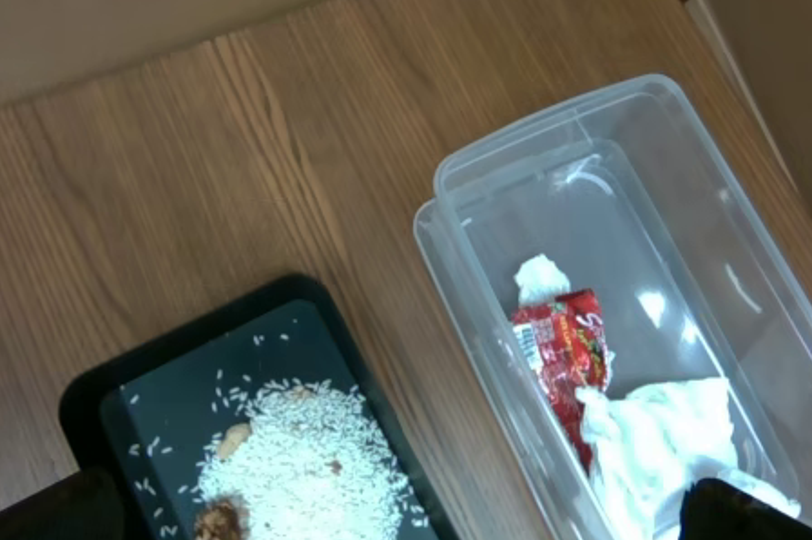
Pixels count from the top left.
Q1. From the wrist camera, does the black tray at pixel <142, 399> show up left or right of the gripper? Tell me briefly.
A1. From what I can see, left.

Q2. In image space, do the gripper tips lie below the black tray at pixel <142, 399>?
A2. Yes.

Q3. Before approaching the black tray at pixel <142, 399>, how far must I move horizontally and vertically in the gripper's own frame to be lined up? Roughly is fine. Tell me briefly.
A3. It's 18 centimetres to the left and 17 centimetres down.

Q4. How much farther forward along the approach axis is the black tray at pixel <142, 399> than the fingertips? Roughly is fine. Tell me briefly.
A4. 26 centimetres along the approach axis.

